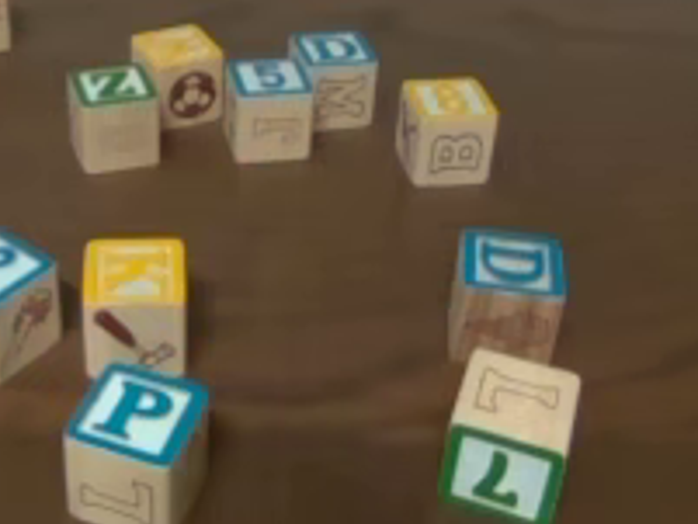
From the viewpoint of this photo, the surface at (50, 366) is 34.6 centimetres away.
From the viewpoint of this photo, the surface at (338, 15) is 56.0 centimetres away.
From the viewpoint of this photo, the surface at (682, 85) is 53.4 centimetres away.
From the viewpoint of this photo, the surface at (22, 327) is 33.4 centimetres away.
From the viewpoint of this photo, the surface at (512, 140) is 48.0 centimetres away.
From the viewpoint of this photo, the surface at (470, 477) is 31.8 centimetres away.
